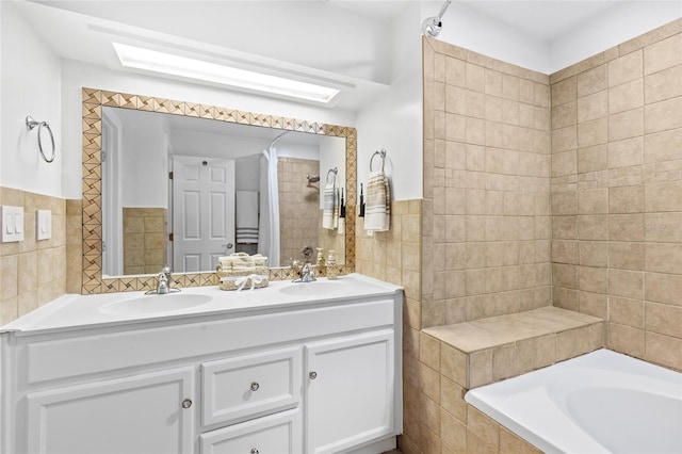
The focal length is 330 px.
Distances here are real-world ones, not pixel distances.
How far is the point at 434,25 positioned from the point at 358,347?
1659mm

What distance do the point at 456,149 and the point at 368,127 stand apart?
660mm

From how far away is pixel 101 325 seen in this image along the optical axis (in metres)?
1.24

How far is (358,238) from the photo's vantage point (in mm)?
2330

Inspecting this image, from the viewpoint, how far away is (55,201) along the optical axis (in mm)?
1558

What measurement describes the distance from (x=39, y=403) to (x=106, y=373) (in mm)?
205

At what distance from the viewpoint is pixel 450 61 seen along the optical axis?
1853mm

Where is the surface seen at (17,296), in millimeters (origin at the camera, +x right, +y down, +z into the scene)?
(-1229, 265, 1245)

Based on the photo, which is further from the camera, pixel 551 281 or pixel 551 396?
pixel 551 281

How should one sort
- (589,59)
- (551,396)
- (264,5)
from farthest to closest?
(589,59), (264,5), (551,396)

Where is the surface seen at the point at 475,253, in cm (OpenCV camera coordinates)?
(80, 16, 195)

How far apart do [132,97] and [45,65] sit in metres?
0.36

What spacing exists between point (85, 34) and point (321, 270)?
68.2 inches

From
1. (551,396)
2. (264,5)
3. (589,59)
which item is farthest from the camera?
(589,59)

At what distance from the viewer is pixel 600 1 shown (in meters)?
1.84

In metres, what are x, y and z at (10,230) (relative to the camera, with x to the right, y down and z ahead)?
(-1.20, 0.01, 1.19)

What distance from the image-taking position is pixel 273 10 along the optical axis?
1721mm

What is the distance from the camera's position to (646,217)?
1755 millimetres

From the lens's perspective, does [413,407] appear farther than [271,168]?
No

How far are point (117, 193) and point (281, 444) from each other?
1553mm

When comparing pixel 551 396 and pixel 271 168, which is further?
pixel 271 168

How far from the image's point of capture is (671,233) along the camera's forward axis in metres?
1.66

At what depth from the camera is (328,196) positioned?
2.32 m
